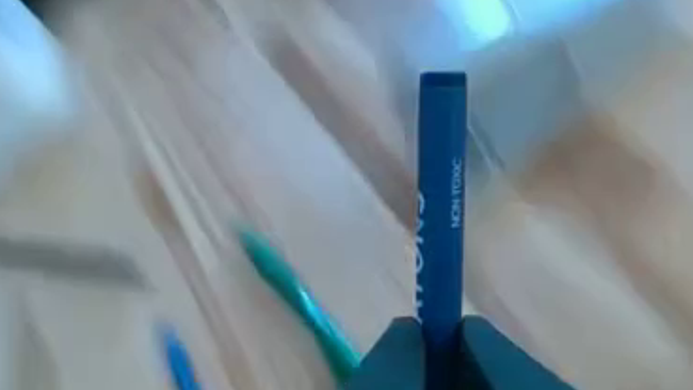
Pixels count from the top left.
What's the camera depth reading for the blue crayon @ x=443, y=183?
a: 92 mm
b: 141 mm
a
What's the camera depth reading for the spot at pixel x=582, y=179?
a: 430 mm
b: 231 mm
b
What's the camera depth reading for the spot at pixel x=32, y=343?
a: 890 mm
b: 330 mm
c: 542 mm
b
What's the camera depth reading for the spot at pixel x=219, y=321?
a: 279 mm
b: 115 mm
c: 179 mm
a
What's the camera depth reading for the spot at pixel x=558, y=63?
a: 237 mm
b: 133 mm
a
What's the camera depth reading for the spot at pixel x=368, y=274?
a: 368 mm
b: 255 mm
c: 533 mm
b
